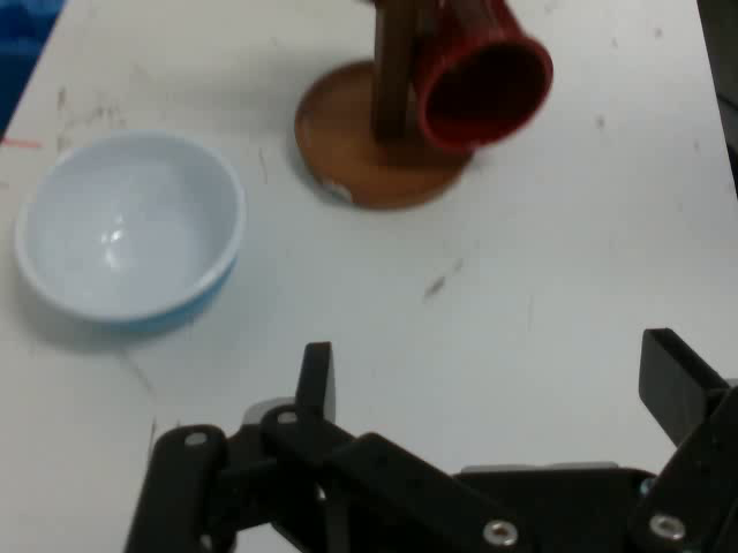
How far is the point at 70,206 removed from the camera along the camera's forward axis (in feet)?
1.569

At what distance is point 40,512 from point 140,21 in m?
0.422

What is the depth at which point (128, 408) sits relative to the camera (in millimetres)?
449

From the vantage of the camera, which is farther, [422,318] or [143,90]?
[143,90]

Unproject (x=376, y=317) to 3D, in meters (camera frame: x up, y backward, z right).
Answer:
(-0.030, -0.494, 0.005)

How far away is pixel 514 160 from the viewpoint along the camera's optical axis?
1.885 ft

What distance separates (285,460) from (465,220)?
42.8cm

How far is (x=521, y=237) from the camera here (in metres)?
0.537

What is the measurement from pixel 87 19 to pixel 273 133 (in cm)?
21.0

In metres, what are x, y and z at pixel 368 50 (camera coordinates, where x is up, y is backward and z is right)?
(0.202, -0.627, -0.001)

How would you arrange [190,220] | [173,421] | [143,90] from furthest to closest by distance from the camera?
[143,90]
[190,220]
[173,421]

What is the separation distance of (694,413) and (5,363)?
1.428 ft

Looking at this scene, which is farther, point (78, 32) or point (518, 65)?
point (78, 32)

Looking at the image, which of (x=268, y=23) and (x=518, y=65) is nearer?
(x=518, y=65)

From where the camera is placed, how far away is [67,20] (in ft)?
2.032

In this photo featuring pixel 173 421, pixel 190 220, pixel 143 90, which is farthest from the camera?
pixel 143 90

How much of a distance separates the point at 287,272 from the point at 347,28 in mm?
264

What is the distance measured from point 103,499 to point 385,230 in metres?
0.264

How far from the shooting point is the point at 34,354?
462mm

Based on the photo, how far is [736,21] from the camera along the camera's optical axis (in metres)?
1.640

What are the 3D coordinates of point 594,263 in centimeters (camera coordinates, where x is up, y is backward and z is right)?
(0.9, -53.0, 17.0)

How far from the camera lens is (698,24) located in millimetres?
675

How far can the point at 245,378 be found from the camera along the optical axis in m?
0.464
